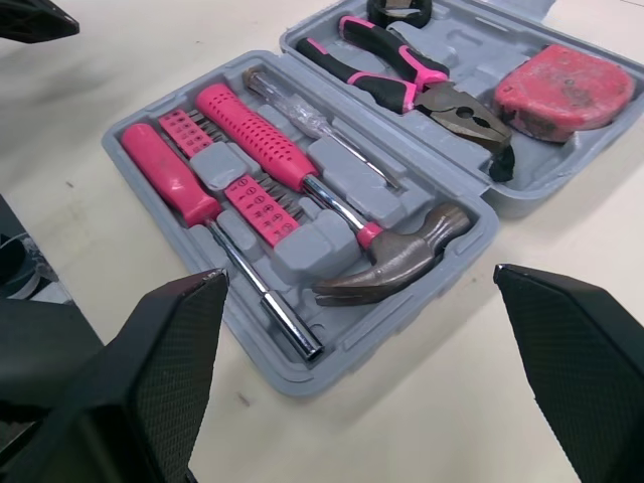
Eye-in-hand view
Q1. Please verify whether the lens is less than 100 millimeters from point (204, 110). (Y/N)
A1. N.

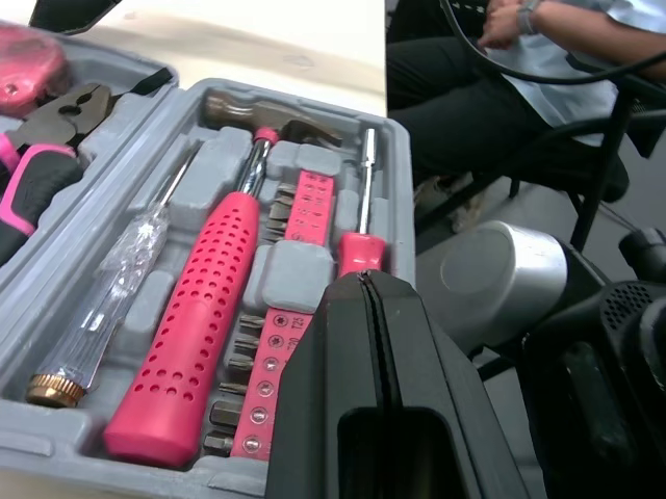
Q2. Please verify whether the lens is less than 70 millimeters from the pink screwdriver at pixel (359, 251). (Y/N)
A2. N.

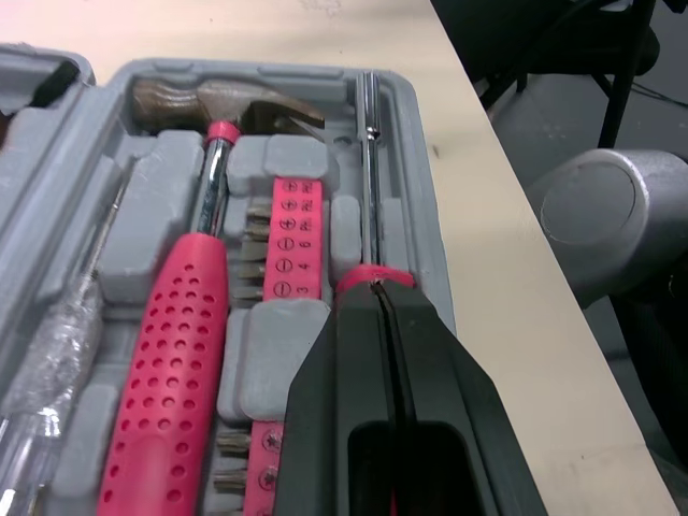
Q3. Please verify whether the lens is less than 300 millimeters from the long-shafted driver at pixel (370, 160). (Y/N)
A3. Y.

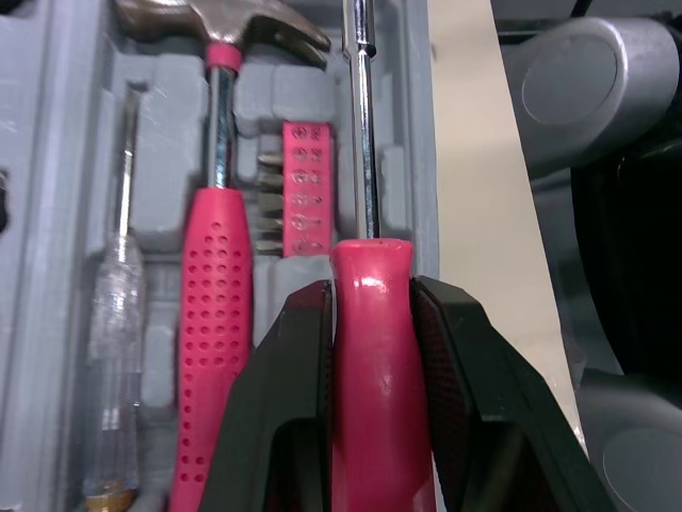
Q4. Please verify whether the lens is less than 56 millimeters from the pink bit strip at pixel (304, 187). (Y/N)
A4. N.

